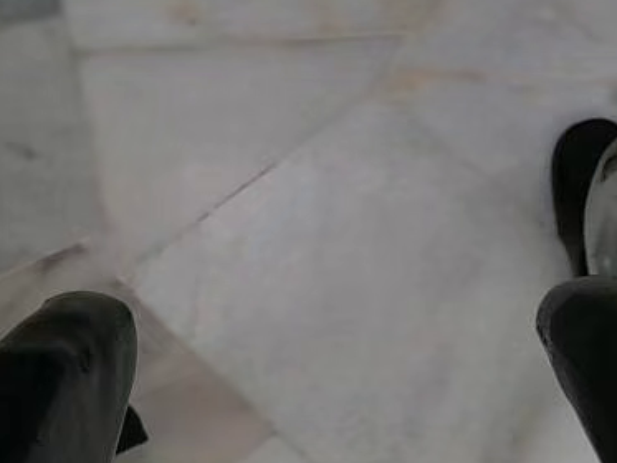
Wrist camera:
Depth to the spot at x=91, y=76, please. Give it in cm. 71 centimetres
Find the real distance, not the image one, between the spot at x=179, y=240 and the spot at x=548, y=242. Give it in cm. 36 centimetres
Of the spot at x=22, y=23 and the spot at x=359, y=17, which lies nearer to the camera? the spot at x=359, y=17
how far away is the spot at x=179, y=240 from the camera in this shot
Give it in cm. 69 centimetres
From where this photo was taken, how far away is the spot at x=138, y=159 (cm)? 70 centimetres
